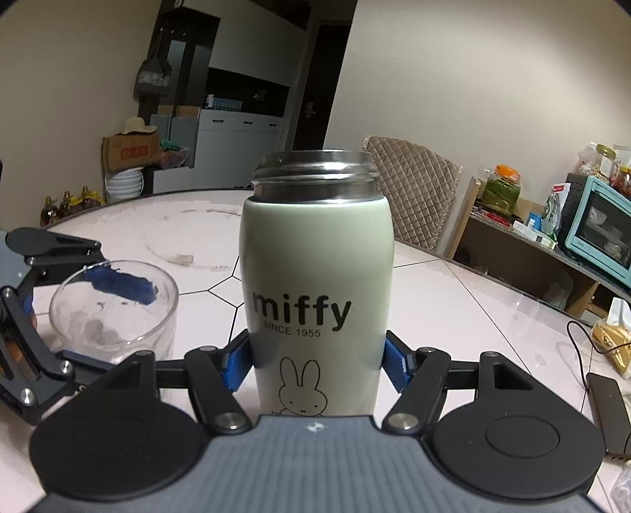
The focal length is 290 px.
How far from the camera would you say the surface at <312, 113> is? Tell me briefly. Roughly 291.2 cm from the viewpoint.
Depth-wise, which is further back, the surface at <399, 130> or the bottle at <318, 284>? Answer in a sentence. The surface at <399, 130> lies farther out.
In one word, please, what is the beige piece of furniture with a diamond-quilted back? Chair
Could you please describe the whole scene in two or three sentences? A pale green bottle with a cartoon rabbit on it stands without a lid on a white tabletop, between the black and blue parts of a gripper. A clear cup sits to its left, and a dark device with a cable lies to the right. Behind the table are a quilted chair, a shelf holding jars and a light blue oven-like appliance, and white cabinets.
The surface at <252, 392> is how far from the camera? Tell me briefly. 21.0 cm or so.
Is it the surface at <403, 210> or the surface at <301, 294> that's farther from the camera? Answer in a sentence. The farther one is the surface at <403, 210>.
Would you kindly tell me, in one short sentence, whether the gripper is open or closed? The gripper is open.
